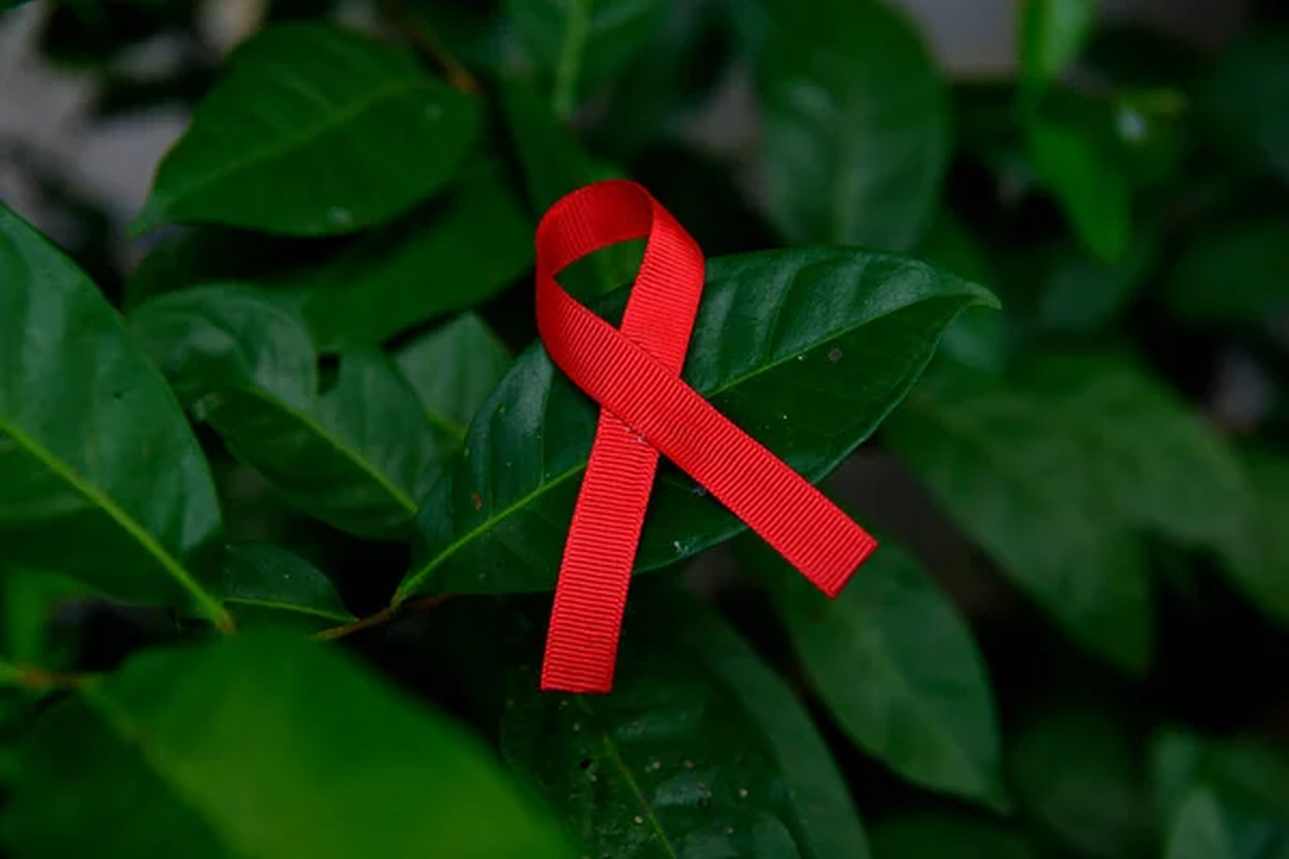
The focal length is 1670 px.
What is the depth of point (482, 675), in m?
0.281
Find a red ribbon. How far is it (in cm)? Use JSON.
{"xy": [654, 430], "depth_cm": 23.3}
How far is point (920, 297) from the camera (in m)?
0.231
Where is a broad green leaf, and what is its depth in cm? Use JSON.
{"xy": [744, 361], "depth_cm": 23.7}
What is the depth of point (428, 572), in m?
0.242
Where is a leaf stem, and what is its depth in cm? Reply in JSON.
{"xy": [383, 617], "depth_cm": 24.5}
